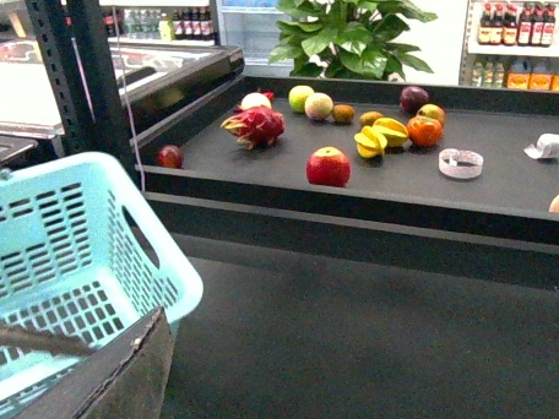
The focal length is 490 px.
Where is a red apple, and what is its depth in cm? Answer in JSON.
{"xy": [329, 167], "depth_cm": 102.1}
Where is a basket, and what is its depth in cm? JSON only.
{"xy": [41, 265], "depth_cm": 62.5}
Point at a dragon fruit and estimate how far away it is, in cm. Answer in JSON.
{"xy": [256, 126], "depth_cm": 120.1}
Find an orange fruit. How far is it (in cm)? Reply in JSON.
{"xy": [423, 131], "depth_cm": 120.5}
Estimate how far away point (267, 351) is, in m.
0.650
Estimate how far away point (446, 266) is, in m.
0.775
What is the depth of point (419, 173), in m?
1.105
